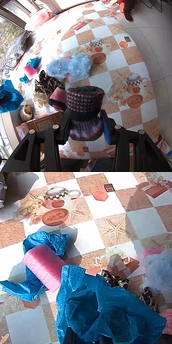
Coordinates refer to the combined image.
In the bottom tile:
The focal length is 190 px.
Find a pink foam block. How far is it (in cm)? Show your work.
Pixel: (43, 267)
Edges: (36, 276), (56, 254)
Apparent size = sqrt((56 - 36)^2 + (276 - 254)^2) = 30 px
Real size ≈ 4.5 cm
Distance from the camera = focal length * real size / apparent size = 190 * 4.5 / 30 = 28.5 cm
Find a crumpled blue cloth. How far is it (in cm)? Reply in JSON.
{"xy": [103, 312], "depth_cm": 11.0}
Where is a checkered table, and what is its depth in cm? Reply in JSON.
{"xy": [149, 217], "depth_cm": 33.9}
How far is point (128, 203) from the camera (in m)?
0.347
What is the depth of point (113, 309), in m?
0.115
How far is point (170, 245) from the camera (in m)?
0.323
